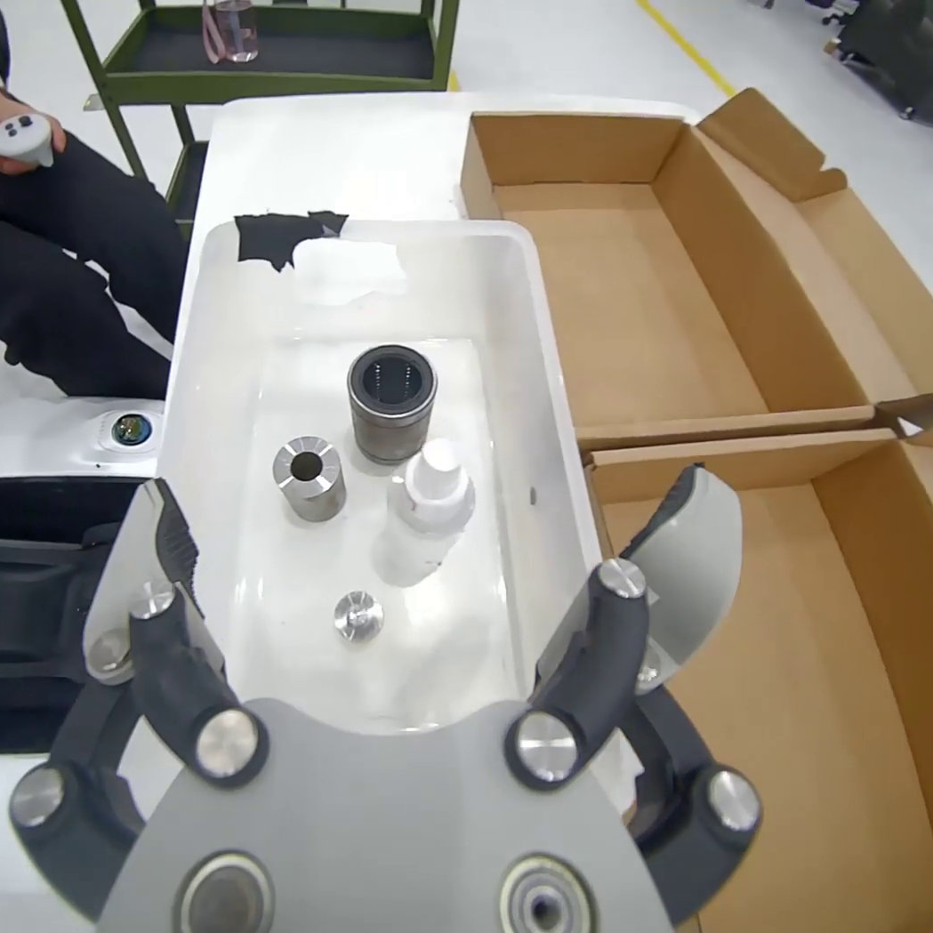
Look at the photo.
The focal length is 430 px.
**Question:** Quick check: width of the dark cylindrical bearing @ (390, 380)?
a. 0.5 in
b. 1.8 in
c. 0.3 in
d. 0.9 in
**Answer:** b

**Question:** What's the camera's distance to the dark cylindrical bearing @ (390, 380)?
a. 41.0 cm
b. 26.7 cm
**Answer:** b

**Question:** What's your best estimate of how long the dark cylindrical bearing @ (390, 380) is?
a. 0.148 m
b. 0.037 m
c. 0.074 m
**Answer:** c

